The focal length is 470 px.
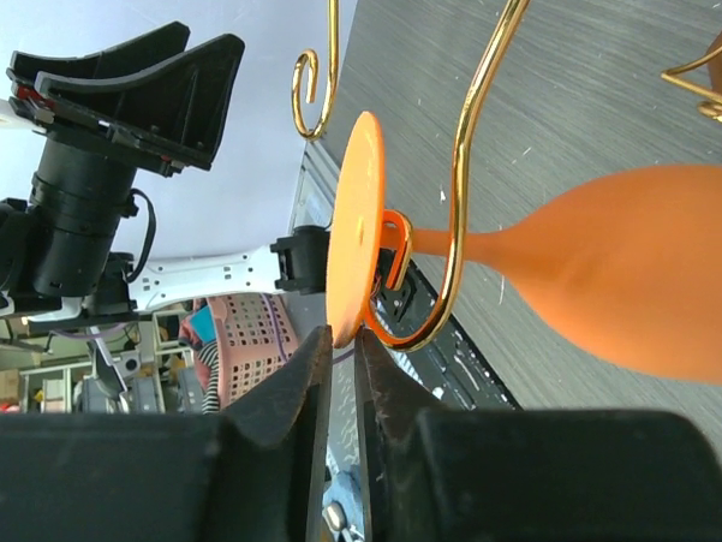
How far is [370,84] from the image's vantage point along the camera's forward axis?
2.185 ft

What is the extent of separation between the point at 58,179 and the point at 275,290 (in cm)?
33.3

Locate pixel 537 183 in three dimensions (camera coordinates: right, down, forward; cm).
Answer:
(15.9, -7.9, 42.8)

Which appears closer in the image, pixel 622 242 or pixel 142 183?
pixel 622 242

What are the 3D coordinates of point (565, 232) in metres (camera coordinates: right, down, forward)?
(0.067, -0.013, 0.156)

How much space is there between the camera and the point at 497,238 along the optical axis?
0.168m

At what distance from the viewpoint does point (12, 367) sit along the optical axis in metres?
3.363

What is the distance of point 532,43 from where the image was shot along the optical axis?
42.0 cm

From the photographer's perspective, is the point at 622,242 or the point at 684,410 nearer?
the point at 622,242

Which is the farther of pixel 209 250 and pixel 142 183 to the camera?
pixel 209 250

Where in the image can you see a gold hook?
(461, 164)

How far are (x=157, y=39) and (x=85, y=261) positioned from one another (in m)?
0.175

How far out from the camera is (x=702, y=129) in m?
0.310

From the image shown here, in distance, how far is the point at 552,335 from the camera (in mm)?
428

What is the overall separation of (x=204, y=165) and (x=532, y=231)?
0.217 m

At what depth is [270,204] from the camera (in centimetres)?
94.0

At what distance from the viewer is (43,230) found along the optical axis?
30.3 cm

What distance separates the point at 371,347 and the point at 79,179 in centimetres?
26.7
